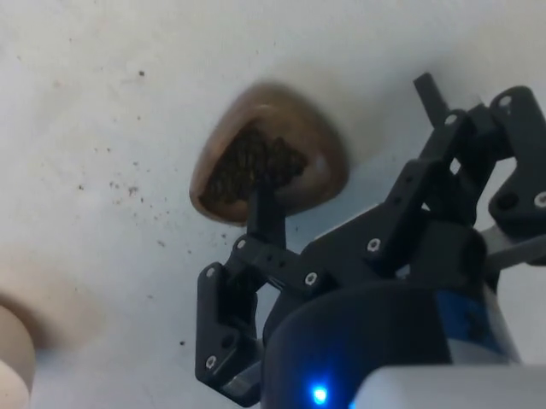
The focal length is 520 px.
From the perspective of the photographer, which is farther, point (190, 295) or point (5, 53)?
point (190, 295)

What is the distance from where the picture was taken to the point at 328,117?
289mm

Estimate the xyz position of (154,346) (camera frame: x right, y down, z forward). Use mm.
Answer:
(-100, 120, 440)

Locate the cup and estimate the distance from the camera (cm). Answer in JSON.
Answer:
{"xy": [266, 156], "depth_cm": 29.7}

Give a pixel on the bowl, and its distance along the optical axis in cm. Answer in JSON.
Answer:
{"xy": [13, 362], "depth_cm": 37.2}

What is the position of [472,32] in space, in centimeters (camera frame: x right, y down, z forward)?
(9.7, -8.3, 25.5)

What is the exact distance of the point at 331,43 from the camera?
263 mm

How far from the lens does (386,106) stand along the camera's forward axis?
28.3cm

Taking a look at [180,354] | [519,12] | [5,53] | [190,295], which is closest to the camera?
[519,12]

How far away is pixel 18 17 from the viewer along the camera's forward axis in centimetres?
26.4

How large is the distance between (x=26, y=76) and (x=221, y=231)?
0.482 ft

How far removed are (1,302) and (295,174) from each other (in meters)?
0.268

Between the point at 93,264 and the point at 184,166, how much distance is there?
118 mm

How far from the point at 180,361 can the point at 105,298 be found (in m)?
0.095

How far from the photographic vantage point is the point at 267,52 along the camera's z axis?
0.267m

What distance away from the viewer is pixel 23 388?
1.271 feet

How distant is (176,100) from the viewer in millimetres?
288

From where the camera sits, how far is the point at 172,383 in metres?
0.476

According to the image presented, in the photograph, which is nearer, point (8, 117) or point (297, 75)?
point (297, 75)
